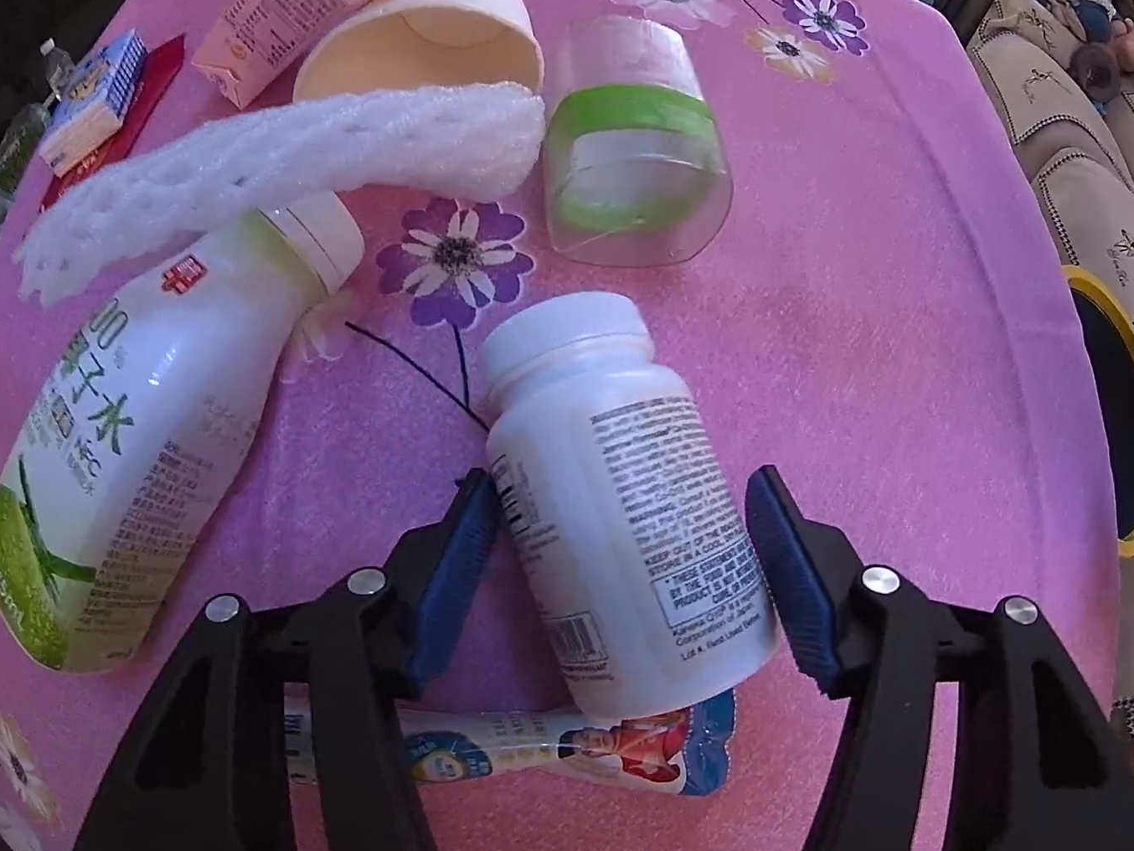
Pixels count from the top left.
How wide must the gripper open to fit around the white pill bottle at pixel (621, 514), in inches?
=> Roughly 1.7 inches
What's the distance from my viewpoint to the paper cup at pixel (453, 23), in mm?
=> Roughly 112 millimetres
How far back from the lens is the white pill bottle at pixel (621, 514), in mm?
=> Roughly 89 millimetres
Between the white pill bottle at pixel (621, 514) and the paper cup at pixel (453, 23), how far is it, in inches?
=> Roughly 5.0 inches
